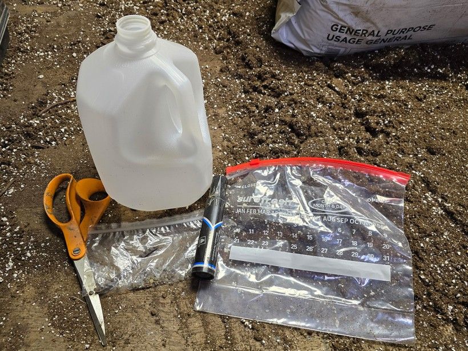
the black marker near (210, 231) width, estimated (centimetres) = 2.2
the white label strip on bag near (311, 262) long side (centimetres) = 19.6
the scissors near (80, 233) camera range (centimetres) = 74.2
